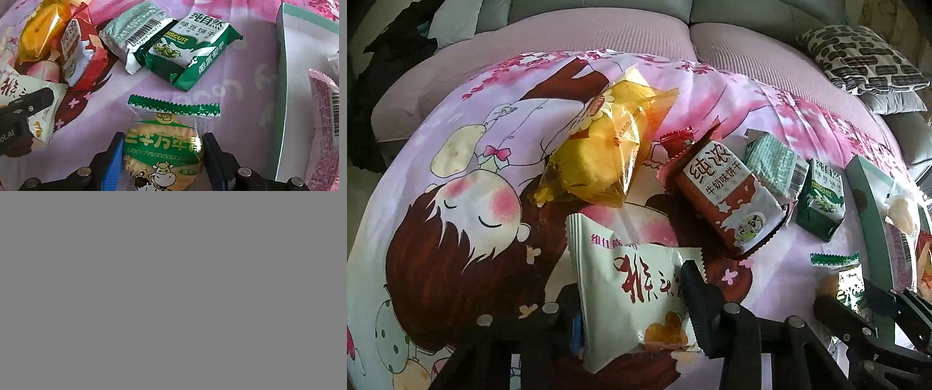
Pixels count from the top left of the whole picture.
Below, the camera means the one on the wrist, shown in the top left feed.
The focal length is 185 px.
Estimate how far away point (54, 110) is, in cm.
15.3
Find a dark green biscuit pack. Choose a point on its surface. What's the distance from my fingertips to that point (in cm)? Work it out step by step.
Where the fingertips would meet: pixel (163, 139), depth ≈ 12.9 cm
Dark green biscuit pack: pixel (192, 53), depth ≈ 13.3 cm
Ahead = object depth - fingertip depth = 13.3 - 12.9 = 0.4 cm
Right of the fingertips ≈ 2.1 cm
Down from the fingertips ≈ -6.2 cm
Distance = √(ahead² + right² + down²) = √(0.4² + 2.1² + (-6.2)²) = 6.6 cm
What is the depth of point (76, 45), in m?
0.148
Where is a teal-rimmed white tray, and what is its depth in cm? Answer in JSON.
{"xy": [282, 68], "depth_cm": 12.1}
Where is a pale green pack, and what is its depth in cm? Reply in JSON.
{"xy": [138, 32], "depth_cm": 15.6}
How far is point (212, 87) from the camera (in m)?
0.144
